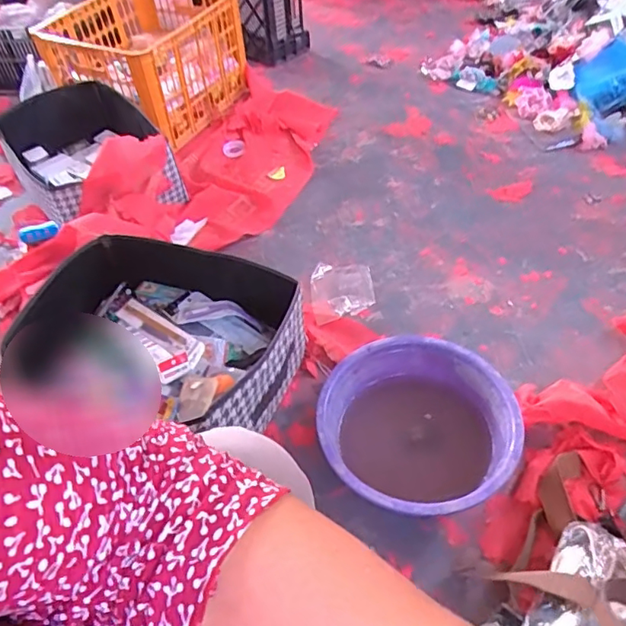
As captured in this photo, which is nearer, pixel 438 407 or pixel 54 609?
pixel 54 609

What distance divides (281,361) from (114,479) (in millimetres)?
639

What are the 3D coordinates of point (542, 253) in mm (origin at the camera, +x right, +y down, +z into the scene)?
(497, -128, 1193)

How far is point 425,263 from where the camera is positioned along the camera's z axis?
1191 mm

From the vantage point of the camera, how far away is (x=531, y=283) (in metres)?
1.137

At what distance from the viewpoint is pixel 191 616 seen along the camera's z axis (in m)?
0.244

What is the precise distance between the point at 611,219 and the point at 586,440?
0.628 meters

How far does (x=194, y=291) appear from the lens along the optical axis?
104.7 cm

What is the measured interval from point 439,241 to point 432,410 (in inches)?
19.42

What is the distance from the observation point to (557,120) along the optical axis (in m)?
1.496

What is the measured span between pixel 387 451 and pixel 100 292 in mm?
654

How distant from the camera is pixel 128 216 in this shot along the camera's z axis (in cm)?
124.3

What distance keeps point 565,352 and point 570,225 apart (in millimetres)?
371

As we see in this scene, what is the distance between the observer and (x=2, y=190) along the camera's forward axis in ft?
5.268

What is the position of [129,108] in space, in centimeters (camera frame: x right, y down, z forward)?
(-52.8, -58.7, 158.3)

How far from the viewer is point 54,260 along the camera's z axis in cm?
112.5

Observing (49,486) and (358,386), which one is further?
(358,386)

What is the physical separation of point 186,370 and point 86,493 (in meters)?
0.721

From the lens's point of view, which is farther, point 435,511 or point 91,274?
point 91,274

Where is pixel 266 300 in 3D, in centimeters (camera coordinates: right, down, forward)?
(-8.5, -2.3, 99.5)

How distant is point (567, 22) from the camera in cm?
176.8

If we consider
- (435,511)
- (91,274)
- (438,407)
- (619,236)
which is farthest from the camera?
(619,236)

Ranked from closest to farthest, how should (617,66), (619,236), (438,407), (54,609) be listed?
1. (54,609)
2. (438,407)
3. (619,236)
4. (617,66)
